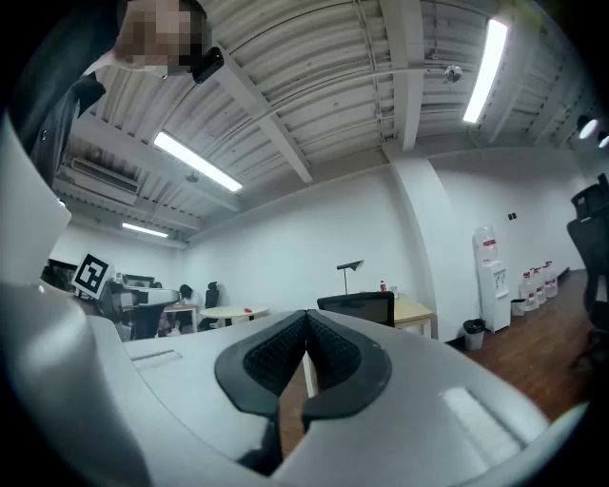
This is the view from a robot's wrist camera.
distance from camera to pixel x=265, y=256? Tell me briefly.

About 2.55 m from the camera.

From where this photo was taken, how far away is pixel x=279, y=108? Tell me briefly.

About 1.07 m from the camera.

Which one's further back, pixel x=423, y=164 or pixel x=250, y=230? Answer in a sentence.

Pixel x=250, y=230 sits farther back.

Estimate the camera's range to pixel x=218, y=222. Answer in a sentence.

The camera is 3.23 m from pixel x=218, y=222.

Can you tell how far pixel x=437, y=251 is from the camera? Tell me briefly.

Close to 1.34 m.

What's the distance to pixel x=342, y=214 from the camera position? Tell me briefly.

2.17 m from the camera.

